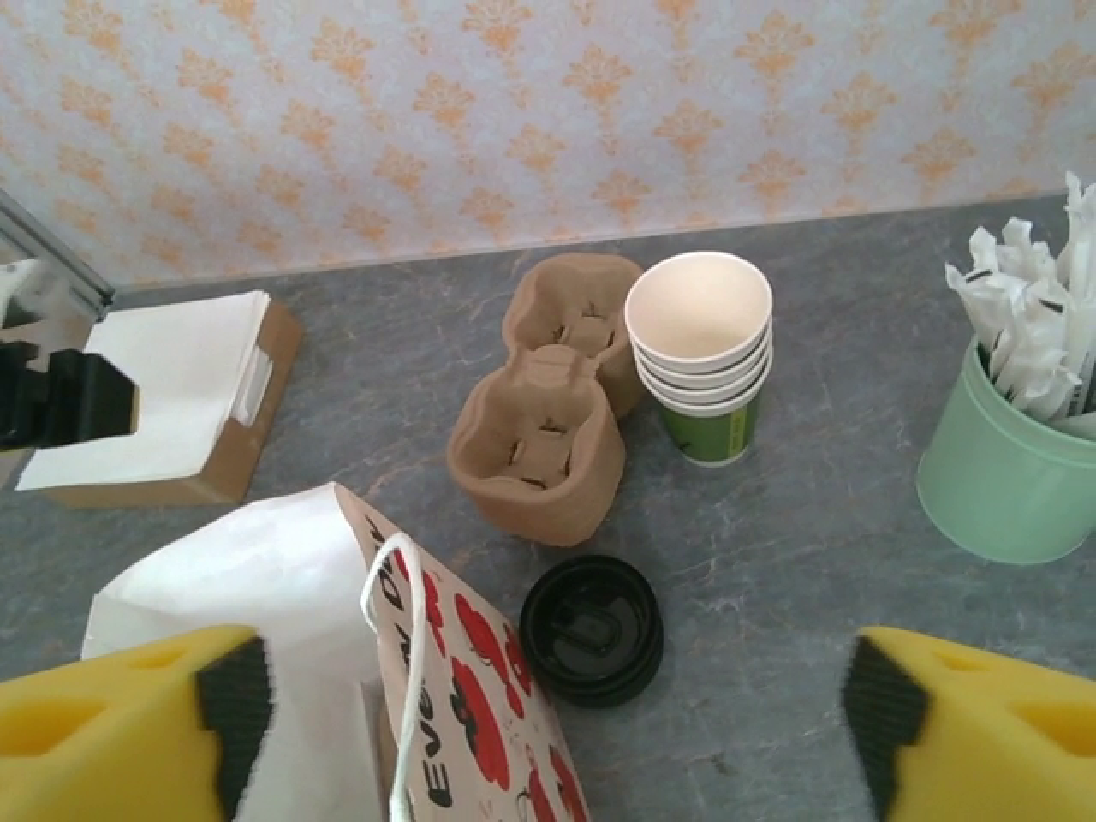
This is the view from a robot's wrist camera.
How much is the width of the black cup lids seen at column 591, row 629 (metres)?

Approximately 0.09 metres.

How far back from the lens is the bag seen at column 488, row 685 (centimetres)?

Approximately 33 centimetres.

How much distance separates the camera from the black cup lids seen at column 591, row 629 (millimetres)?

Approximately 442 millimetres.

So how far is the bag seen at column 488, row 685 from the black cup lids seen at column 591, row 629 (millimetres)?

Approximately 129 millimetres.

